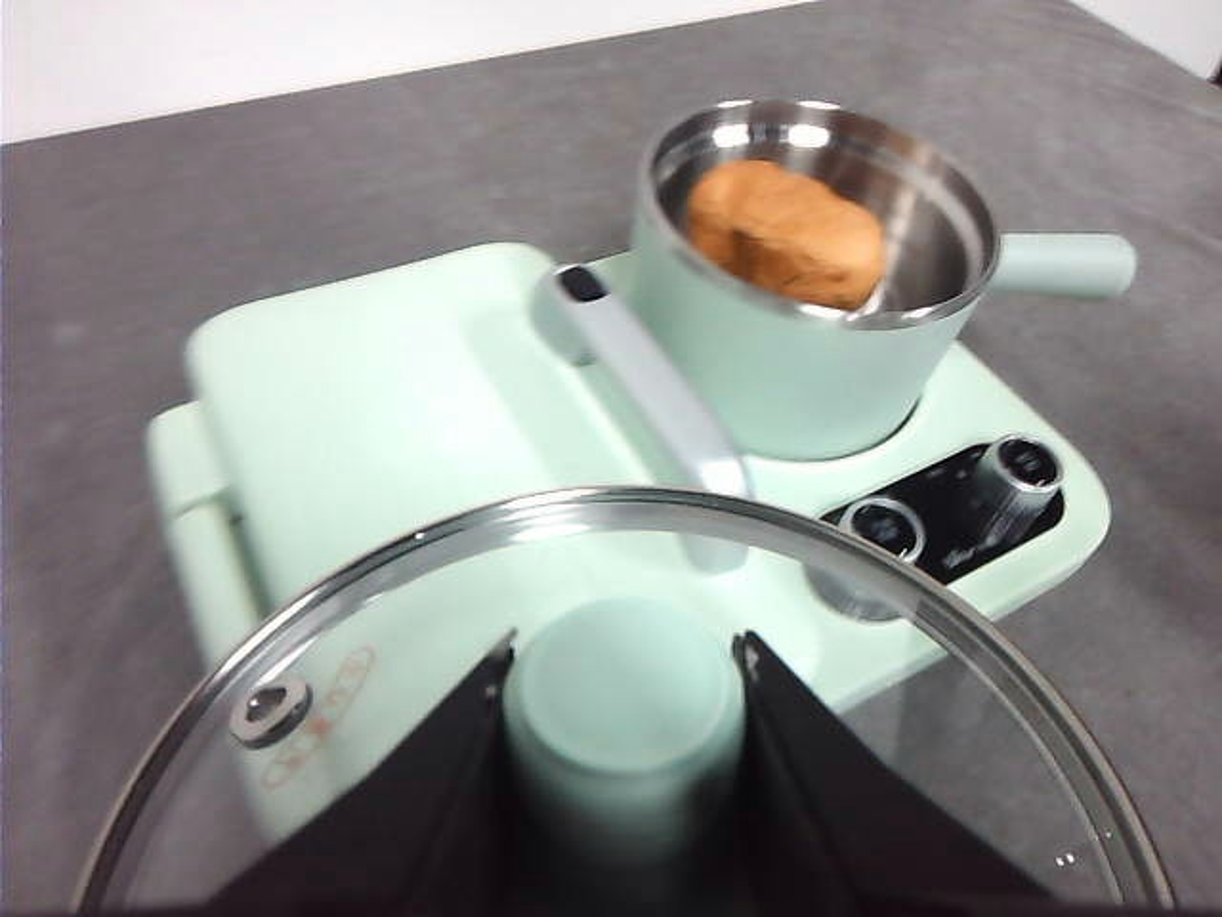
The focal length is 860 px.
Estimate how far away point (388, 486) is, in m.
0.323
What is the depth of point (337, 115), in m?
0.634
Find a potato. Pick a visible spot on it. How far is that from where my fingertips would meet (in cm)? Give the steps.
Where the fingertips would meet: pixel (624, 634), depth ≈ 13.3 cm
Potato: pixel (783, 230), depth ≈ 37.8 cm
Forward = object depth - fingertip depth = 37.8 - 13.3 = 24.5 cm
Right of the fingertips ≈ 6.9 cm
Down from the fingertips ≈ -12.7 cm
Straight-line distance = √(forward² + right² + down²) = √(24.5² + 6.9² + (-12.7)²) = 28.4 cm
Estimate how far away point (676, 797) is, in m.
0.097
